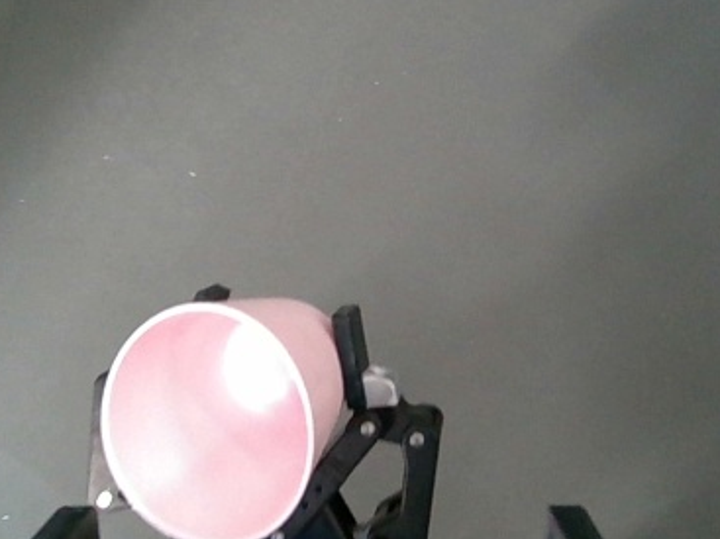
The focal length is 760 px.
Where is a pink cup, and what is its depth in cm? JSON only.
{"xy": [224, 391], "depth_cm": 28.2}
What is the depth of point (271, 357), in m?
0.285
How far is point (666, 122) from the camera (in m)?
0.557
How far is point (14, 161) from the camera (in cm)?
67.3
